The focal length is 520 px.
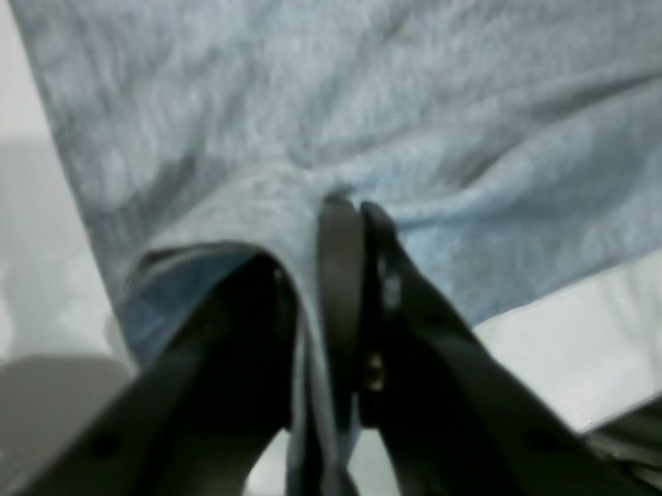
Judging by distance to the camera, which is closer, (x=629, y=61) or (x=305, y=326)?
(x=305, y=326)

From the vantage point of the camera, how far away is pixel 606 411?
28.0cm

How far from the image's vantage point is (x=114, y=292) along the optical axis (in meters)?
0.187

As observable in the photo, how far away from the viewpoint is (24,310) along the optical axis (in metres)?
0.179

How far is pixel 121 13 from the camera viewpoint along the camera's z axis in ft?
0.650

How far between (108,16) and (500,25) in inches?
6.65

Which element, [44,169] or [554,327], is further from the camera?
[554,327]

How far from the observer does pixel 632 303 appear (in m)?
0.285

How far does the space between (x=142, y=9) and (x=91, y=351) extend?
128 mm

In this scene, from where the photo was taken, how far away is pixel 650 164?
27.6 cm

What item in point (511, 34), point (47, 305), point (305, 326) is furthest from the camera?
point (511, 34)

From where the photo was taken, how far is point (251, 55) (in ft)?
0.693

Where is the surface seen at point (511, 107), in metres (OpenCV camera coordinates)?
(0.083, -0.064, 0.246)

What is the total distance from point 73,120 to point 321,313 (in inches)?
5.56

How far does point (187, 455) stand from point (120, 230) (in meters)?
0.140

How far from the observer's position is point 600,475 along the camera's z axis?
0.059m

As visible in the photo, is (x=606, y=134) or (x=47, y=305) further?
(x=606, y=134)

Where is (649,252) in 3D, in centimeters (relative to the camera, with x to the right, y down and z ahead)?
(17.2, 0.3, 28.3)

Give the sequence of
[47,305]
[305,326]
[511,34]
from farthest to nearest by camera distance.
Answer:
[511,34], [47,305], [305,326]

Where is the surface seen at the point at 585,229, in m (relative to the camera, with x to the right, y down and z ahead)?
(0.128, -0.009, 0.267)

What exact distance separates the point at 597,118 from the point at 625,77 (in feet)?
0.112

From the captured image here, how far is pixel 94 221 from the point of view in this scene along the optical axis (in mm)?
187

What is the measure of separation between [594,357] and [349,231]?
23.0cm
